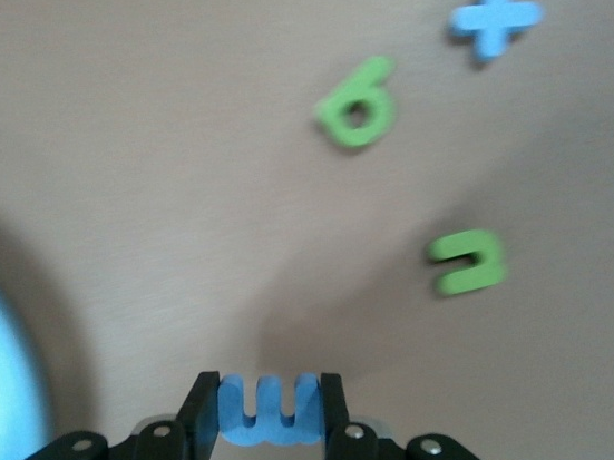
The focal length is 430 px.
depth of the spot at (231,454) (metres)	0.19
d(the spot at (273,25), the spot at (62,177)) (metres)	0.11
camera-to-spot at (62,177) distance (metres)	0.18
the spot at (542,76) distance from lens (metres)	0.17
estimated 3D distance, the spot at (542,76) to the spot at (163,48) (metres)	0.15
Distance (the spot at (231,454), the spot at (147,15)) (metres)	0.19
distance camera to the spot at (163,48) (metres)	0.18
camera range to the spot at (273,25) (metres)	0.17
